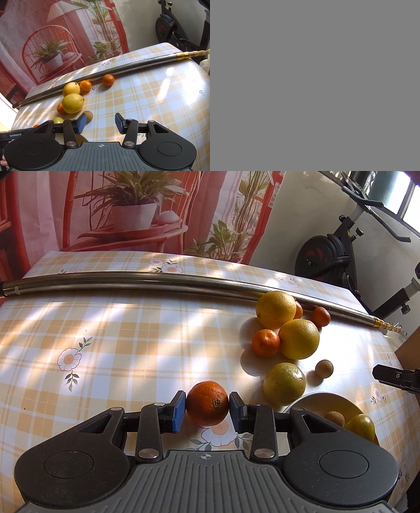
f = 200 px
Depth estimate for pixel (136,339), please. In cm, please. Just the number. 21.9
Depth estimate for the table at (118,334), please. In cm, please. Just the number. 21.7
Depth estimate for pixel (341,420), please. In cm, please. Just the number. 17.4
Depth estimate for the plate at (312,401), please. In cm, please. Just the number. 18.9
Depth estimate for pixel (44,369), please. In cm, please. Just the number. 16.3
